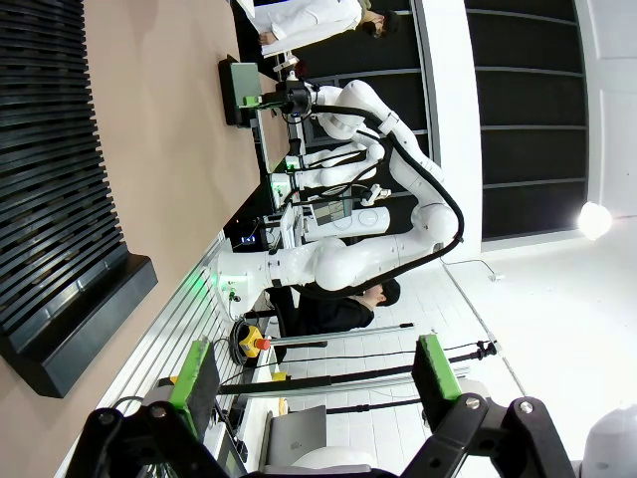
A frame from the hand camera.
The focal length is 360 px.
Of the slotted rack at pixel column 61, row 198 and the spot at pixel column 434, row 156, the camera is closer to the slotted rack at pixel column 61, row 198.
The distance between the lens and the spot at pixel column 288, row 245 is 7.6 feet.
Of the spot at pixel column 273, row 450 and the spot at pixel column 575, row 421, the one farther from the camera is the spot at pixel column 575, row 421.
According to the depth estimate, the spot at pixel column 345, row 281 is 3.2 feet from the camera.
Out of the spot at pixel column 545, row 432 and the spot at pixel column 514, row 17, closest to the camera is the spot at pixel column 545, row 432.
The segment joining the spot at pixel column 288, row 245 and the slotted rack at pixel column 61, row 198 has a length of 6.8 feet.
